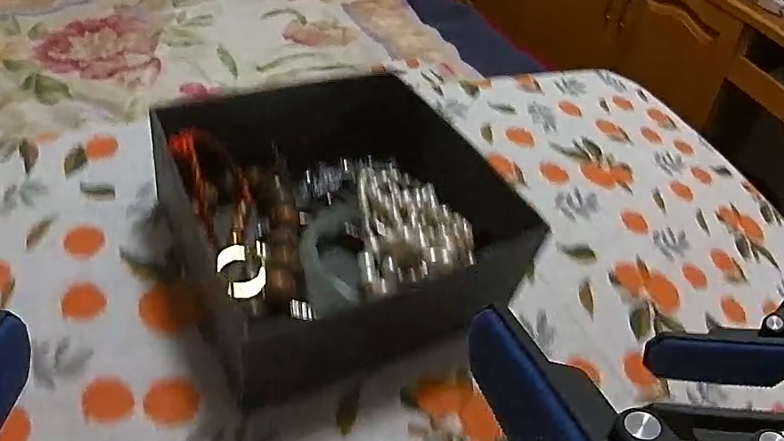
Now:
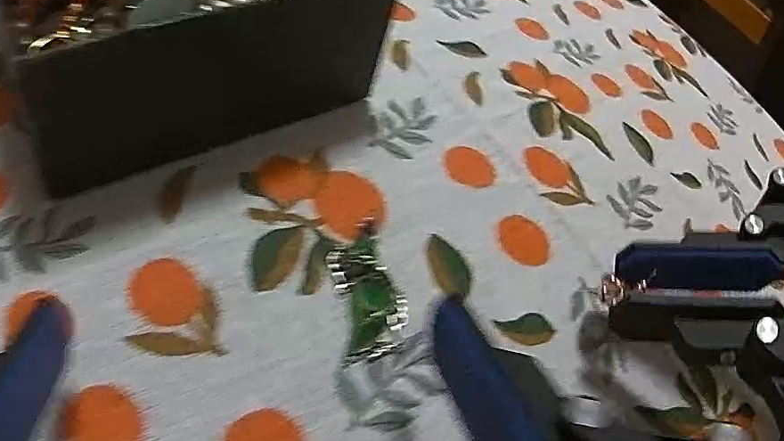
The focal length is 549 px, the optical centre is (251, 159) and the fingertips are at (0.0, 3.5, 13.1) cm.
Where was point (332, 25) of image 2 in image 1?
[491, 278]
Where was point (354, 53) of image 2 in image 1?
[501, 290]
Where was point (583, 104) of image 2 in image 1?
[674, 301]
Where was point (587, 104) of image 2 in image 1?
[677, 300]
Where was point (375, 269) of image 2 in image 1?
out of view
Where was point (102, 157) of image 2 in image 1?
[292, 385]
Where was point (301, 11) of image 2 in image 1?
[471, 275]
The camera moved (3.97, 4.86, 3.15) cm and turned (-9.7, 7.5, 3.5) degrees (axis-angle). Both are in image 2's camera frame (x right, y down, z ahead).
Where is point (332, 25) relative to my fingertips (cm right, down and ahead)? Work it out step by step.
Match in image 1: (491, 278)
Lens distortion: too large to triangulate
Depth by eye: about 17.1 cm
Right of the camera = (x - centre x) * depth / focal length = (332 - 251) * 17.1 / 549 = 2.5 cm
Down from the camera = (y - centre y) * depth / focal length = (25 - 159) * 17.1 / 549 = -4.2 cm
Offset = (right, down, depth) - fingertips = (2.5, -4.2, 17.1) - (0.0, 3.5, 13.1) = (2.5, -7.7, 4.0) cm
Would the fingertips close on that exact spot? no
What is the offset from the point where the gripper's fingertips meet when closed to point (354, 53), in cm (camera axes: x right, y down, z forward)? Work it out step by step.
Match in image 1: (501, 290)
Lens distortion: too large to triangulate
Depth by eye: about 18.7 cm
Right of the camera = (x - centre x) * depth / focal length = (354 - 251) * 18.7 / 549 = 3.5 cm
Down from the camera = (y - centre y) * depth / focal length = (53 - 159) * 18.7 / 549 = -3.6 cm
Offset = (right, down, depth) - fingertips = (3.5, -3.6, 18.7) - (0.0, 3.5, 13.1) = (3.5, -7.1, 5.6) cm
Would the fingertips close on that exact spot? no
